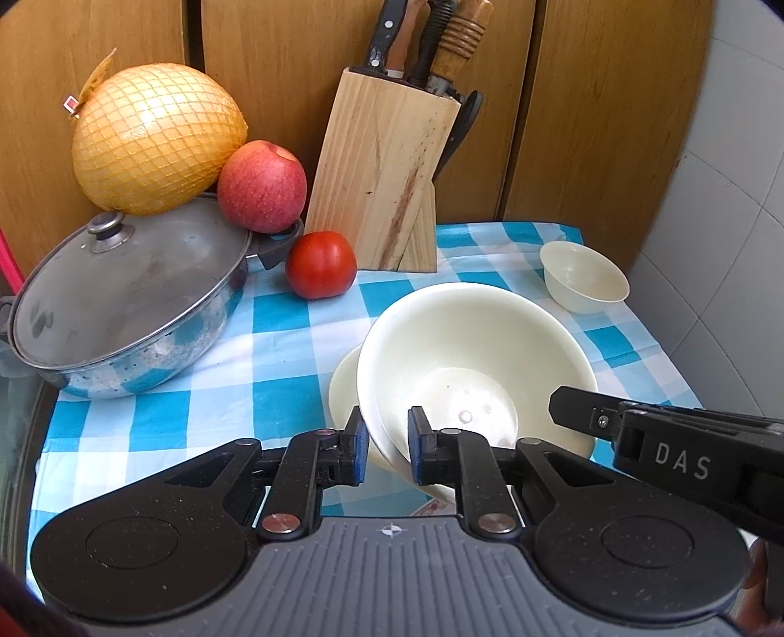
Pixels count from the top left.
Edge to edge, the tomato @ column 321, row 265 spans 70 millimeters.
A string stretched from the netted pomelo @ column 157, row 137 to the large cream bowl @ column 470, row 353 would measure 272 millimeters.
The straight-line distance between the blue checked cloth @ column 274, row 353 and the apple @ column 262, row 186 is 143 millimeters.
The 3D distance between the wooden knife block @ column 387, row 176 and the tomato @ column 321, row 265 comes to 107 millimeters.
